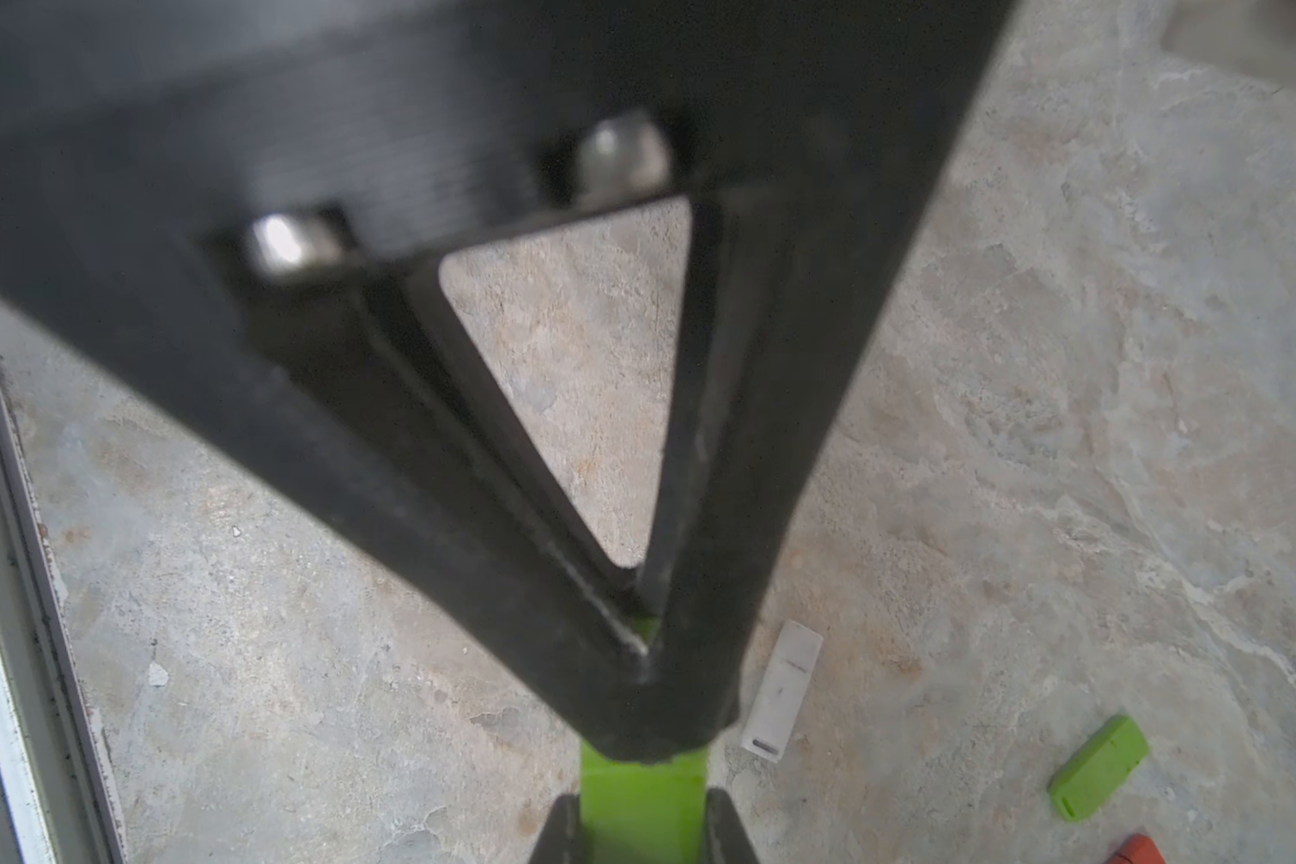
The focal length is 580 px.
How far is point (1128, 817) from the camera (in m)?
0.286
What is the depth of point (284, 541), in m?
0.231
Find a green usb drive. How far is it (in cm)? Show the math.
Position in the image: (1104, 762)
Edges: (1057, 810), (1139, 728)
Apparent span = √((1139 − 1057)² + (810 − 728)²) = 116 px
True span ≈ 5.8 cm
Distance from the camera = focal length × true span ÷ apparent span = 580 × 5.8 ÷ 116 = 29.0 cm
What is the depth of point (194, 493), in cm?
22.7
